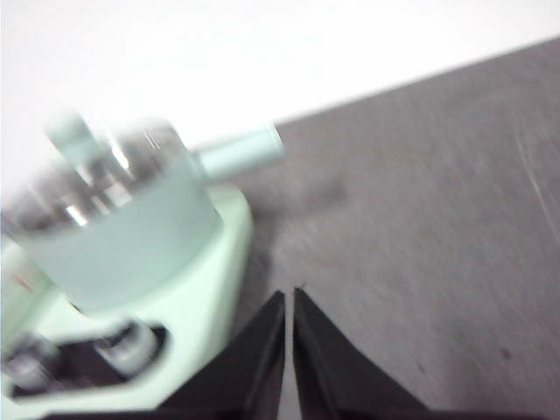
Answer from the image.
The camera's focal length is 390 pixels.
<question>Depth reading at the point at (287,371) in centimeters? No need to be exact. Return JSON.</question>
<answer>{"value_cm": 29}</answer>
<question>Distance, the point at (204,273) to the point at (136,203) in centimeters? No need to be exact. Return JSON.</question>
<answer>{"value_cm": 8}</answer>
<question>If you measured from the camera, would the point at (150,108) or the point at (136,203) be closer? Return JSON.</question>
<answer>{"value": "point at (136,203)"}</answer>
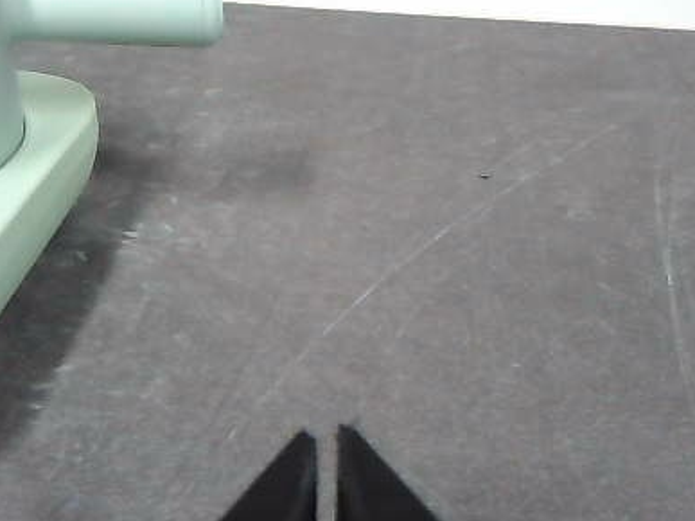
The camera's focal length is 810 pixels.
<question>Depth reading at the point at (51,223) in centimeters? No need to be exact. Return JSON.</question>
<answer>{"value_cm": 33}</answer>
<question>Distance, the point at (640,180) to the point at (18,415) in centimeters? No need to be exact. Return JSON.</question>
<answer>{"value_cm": 35}</answer>
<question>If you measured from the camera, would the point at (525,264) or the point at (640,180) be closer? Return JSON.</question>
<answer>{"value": "point at (525,264)"}</answer>
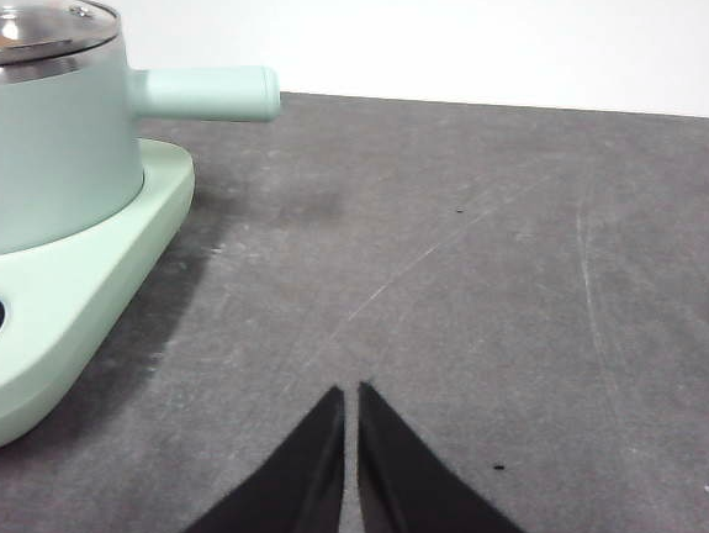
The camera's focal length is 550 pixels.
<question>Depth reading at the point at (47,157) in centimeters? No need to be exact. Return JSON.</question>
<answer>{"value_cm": 26}</answer>
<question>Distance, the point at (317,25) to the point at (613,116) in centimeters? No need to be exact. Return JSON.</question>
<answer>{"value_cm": 38}</answer>
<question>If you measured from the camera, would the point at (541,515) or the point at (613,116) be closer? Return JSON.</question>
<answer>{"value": "point at (541,515)"}</answer>
